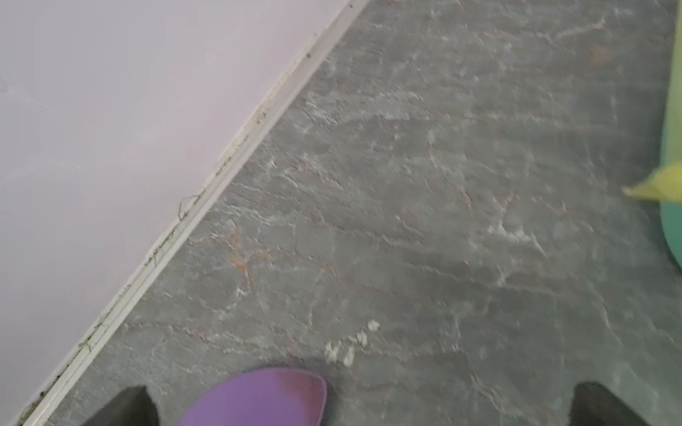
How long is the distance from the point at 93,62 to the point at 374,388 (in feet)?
0.924

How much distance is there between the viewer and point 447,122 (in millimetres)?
314

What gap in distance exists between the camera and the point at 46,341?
1.099 ft

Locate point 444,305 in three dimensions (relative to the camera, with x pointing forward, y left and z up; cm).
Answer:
(25.1, -6.2, -5.0)

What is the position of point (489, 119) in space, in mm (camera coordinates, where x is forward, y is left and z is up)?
(306, -112, 66)

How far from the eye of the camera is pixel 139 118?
34.1cm

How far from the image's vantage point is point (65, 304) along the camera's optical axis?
33.7 cm

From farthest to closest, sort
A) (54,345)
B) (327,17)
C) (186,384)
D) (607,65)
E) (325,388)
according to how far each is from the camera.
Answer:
(327,17) → (54,345) → (607,65) → (186,384) → (325,388)

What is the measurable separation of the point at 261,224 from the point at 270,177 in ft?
0.130

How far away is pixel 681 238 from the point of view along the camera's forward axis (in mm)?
205

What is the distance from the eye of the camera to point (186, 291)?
1.006 ft

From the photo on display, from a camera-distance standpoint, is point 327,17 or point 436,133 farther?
point 327,17

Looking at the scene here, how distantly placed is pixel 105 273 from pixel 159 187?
0.077m

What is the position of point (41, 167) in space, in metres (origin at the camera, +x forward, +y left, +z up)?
(0.297, 0.210, 0.031)

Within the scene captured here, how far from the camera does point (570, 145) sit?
0.276m

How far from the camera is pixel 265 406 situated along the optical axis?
0.241 m

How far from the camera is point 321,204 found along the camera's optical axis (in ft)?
1.016

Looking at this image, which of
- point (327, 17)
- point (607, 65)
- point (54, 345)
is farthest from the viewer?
point (327, 17)

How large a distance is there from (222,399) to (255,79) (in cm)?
28.4

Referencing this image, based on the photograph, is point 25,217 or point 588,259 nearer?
point 588,259

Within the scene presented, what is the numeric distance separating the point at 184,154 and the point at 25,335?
17.3 centimetres

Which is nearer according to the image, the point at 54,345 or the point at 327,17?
the point at 54,345

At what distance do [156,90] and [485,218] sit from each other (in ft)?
0.902
